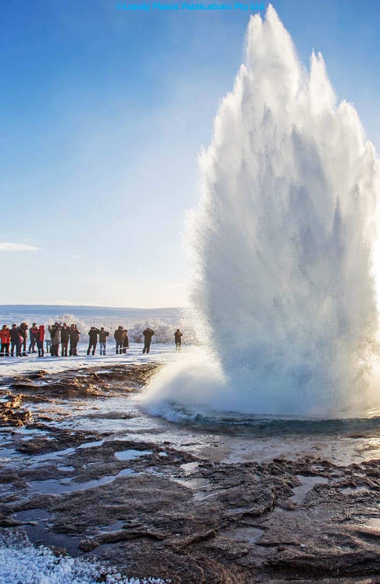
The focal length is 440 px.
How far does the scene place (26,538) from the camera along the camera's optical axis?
12.8ft

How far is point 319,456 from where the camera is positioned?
20.3ft

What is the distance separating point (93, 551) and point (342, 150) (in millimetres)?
10357

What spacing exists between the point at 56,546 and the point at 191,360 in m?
11.8

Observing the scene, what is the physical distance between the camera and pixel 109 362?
70.2ft

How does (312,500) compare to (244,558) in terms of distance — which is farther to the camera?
(312,500)

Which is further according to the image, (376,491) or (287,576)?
(376,491)

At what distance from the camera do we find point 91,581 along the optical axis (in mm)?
3189

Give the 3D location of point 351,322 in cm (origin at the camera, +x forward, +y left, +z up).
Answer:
(984, -361, -68)

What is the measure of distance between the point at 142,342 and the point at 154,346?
8220mm

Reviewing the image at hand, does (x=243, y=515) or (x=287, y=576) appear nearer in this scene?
(x=287, y=576)

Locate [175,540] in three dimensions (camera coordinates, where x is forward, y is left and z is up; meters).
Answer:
(3.78, 0.12, -2.13)

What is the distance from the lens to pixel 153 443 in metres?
7.04

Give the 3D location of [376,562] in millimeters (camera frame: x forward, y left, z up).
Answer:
(3387, -1431, -2076)

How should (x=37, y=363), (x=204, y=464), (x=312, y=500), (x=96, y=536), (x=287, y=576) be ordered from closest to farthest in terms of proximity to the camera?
(x=287, y=576) < (x=96, y=536) < (x=312, y=500) < (x=204, y=464) < (x=37, y=363)

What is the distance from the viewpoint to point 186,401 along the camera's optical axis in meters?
10.6

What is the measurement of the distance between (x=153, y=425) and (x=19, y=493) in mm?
3712

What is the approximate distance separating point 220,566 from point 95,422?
228 inches

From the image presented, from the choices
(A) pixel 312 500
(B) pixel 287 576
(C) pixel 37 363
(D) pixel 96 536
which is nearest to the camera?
(B) pixel 287 576

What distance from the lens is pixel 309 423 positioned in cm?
828

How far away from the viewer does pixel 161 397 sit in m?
11.2

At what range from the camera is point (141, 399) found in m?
11.7

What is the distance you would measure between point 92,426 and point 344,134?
29.8ft
